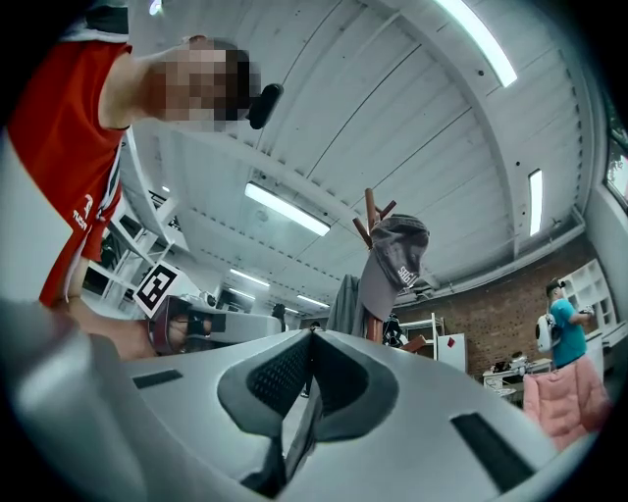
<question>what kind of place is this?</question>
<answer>an indoor workshop or office space</answer>
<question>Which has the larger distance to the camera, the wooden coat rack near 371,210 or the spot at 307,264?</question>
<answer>The spot at 307,264.</answer>
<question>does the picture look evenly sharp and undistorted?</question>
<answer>no, it's a fisheye view with curved lines, dark corners and a pixelated face.</answer>
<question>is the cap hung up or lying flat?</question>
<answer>hung up</answer>
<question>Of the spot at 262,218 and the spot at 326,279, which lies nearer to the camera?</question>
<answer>The spot at 262,218.</answer>
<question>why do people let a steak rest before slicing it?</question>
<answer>resting helps the meat hold on to its juices when it's cut.</answer>
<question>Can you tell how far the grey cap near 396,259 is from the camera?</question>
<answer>0.30 meters.</answer>
